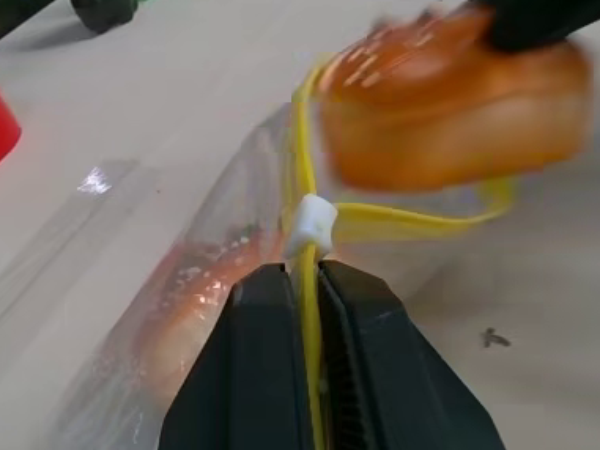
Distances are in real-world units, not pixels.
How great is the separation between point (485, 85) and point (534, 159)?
0.083ft

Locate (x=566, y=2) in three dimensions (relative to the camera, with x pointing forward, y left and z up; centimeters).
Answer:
(15.3, -6.2, 5.2)

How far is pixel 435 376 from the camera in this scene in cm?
7.1

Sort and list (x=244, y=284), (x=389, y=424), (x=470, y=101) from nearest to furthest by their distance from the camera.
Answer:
(x=389, y=424)
(x=244, y=284)
(x=470, y=101)

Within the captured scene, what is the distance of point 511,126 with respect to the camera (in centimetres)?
15.8

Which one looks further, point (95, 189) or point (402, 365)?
point (95, 189)

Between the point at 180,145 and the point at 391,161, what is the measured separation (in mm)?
218

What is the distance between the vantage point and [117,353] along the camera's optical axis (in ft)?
0.751

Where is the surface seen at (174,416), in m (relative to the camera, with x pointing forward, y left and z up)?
(0.068, 0.014, -0.022)

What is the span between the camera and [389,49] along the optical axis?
0.159 metres

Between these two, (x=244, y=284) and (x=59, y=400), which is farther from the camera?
(x=59, y=400)

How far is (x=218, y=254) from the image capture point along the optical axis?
25.4cm

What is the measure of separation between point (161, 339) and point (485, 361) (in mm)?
113

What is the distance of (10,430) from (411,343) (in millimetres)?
193

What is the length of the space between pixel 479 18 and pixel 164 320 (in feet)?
0.491

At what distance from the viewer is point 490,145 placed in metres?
0.158

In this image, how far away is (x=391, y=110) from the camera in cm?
15.3

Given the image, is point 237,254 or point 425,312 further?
point 237,254

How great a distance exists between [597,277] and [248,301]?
0.494 ft

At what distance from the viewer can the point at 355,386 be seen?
68 millimetres

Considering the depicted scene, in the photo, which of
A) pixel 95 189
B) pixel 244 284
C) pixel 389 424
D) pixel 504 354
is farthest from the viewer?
pixel 95 189

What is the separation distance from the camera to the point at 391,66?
155mm

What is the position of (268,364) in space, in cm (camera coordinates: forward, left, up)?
(6.9, 0.4, -1.6)
